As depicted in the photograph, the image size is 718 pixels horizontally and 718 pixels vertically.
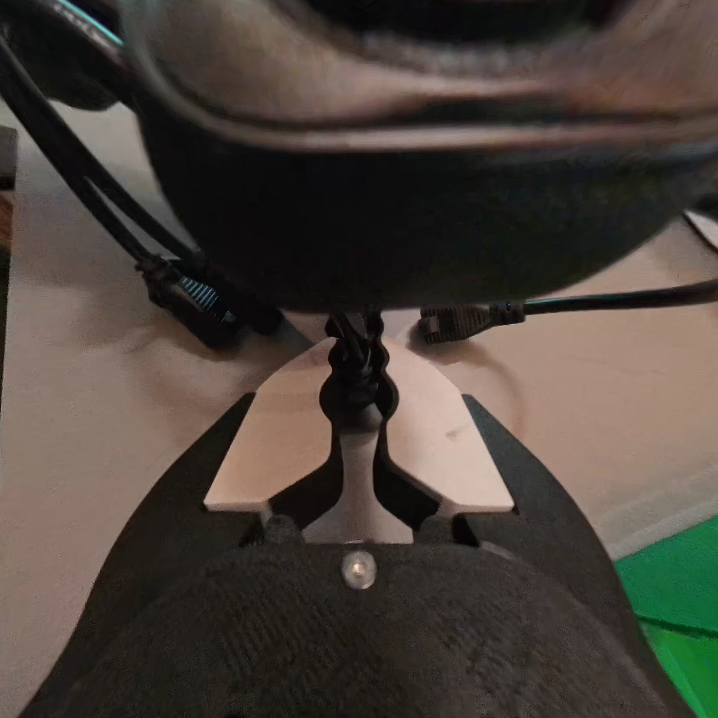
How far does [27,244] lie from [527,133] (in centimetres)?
35.7

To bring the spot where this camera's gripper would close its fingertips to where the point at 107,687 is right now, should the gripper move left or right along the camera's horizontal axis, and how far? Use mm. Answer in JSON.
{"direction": "left", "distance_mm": 32}

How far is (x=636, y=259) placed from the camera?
26.4cm

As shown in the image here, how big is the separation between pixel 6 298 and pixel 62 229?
0.225 feet

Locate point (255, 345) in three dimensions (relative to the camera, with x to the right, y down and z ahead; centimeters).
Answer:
(-7.4, -1.0, 21.7)

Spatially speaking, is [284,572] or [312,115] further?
[284,572]

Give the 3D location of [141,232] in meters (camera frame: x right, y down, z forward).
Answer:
(-0.173, -0.101, 0.240)

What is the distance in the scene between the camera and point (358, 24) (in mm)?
24

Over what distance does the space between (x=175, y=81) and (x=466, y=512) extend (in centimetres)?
7.5

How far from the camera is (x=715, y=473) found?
0.656 feet

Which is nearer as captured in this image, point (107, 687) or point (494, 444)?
point (107, 687)

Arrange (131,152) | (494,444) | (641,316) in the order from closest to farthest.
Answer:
(494,444)
(641,316)
(131,152)

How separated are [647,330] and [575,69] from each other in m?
0.302

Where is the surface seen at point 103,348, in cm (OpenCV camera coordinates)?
(-17.8, -0.7, 21.0)

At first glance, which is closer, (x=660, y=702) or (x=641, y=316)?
(x=660, y=702)

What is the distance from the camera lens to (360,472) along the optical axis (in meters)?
0.190

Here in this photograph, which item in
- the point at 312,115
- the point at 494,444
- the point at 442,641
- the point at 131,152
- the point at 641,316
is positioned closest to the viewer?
the point at 312,115

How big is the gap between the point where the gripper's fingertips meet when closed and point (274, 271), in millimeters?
117

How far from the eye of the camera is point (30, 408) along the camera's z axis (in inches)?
7.60

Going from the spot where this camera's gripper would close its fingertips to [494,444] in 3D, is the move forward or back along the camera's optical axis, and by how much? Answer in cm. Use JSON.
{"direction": "back", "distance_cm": 6.7}

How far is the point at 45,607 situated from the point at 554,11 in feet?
0.895

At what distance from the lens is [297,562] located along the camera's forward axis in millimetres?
51

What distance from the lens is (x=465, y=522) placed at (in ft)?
0.202

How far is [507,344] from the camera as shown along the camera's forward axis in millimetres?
228

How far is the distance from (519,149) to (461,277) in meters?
0.011

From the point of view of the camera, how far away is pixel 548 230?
0.082 ft

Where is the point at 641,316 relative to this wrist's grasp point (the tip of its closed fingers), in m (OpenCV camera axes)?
(0.228, -0.027, 0.098)
